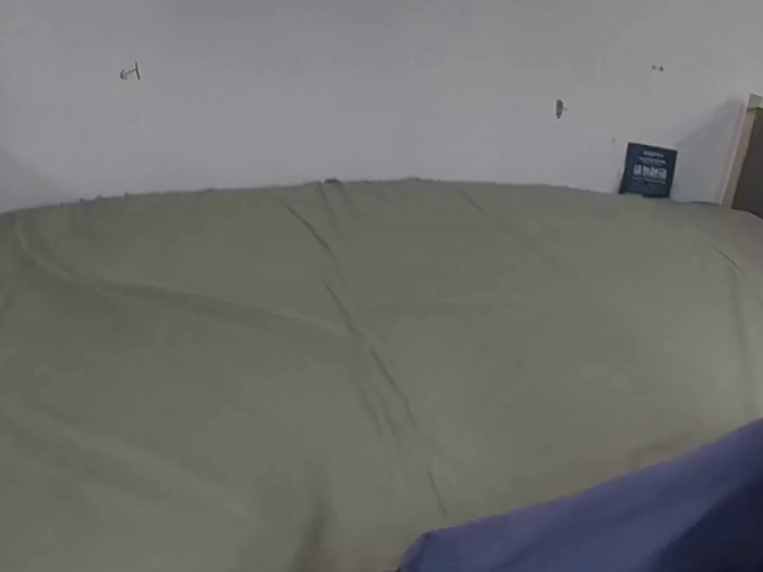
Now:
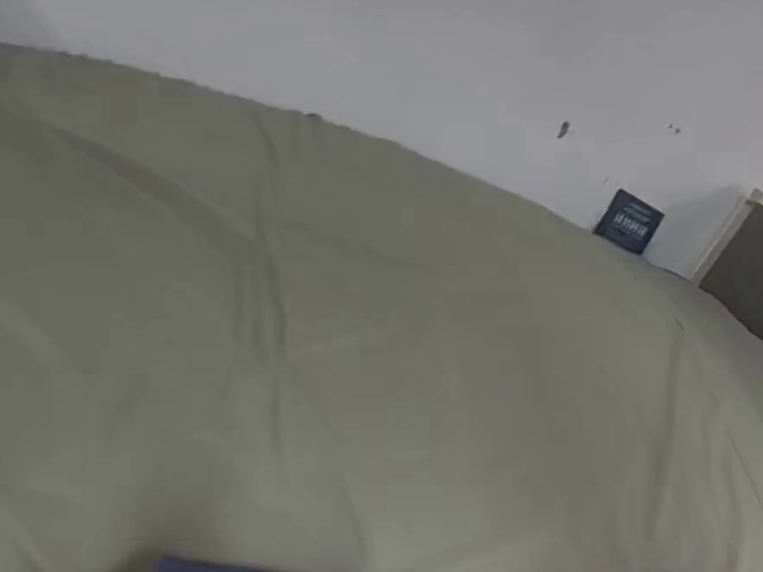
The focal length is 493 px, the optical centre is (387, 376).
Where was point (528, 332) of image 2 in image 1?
[603, 327]
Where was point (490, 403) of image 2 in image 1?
[597, 408]
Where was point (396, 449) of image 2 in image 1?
[539, 477]
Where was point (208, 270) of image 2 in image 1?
[326, 376]
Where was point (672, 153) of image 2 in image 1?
[662, 91]
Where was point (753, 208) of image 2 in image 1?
[755, 114]
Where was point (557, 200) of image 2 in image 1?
[578, 176]
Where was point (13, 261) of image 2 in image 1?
[157, 426]
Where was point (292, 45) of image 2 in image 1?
[286, 123]
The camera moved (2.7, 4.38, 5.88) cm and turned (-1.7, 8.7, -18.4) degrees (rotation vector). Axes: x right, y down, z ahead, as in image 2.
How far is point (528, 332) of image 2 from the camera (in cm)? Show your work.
In image 1: (603, 327)
Lens distortion: too large to triangulate
Estimated depth ≈ 51.3 cm
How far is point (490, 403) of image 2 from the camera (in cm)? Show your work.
In image 1: (597, 408)
Lens distortion: too large to triangulate
Estimated depth ≈ 39.3 cm
